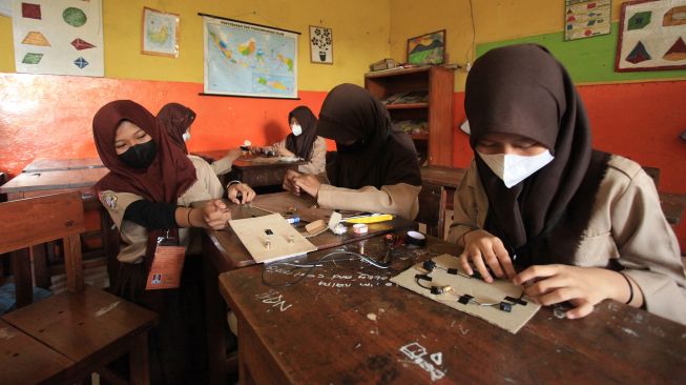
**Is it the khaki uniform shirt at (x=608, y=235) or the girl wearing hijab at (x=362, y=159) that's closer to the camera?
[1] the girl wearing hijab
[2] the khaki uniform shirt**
2

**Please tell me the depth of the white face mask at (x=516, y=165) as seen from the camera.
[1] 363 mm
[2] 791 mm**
2

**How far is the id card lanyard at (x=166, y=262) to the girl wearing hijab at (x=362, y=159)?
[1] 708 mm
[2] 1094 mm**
1

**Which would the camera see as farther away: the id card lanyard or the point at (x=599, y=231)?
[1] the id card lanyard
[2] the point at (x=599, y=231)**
1

